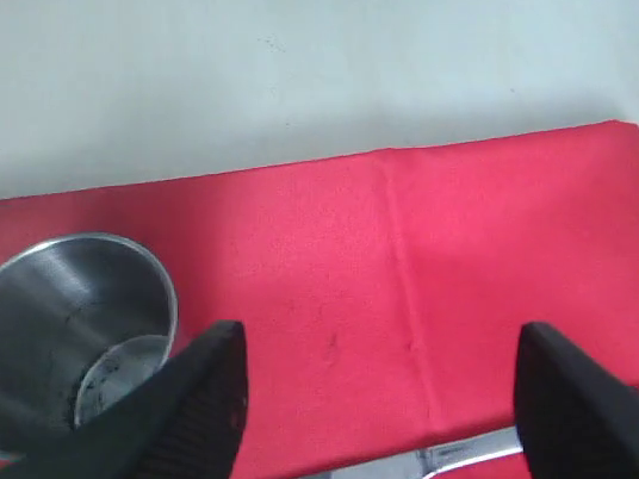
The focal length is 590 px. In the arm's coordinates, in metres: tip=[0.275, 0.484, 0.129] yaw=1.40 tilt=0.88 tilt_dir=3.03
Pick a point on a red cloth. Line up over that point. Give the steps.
Red cloth: at (383, 274)
Going straight down, the gripper lands at: (398, 453)
Error right in the image ≈ -0.007 m
Error up in the image ≈ 0.081 m
Image right, in the arm's axes = (cos(yaw), sin(yaw)) = (cos(1.40), sin(1.40)) = (0.170, 0.985)
Image up, in the arm's axes = (-sin(yaw), cos(yaw)) = (-0.985, 0.170)
Move = error right · image right + error up · image up = -0.007 · (0.170, 0.985) + 0.081 · (-0.985, 0.170) = (-0.081, 0.007) m
Goal = tip + move = (0.275, 0.484) + (-0.081, 0.007) = (0.194, 0.491) m
Length of the move = √((-0.081)² + 0.007²) = 0.081 m
Lined up before the move (within 0.02 m)? 0.081 ≥ 0.02, so no
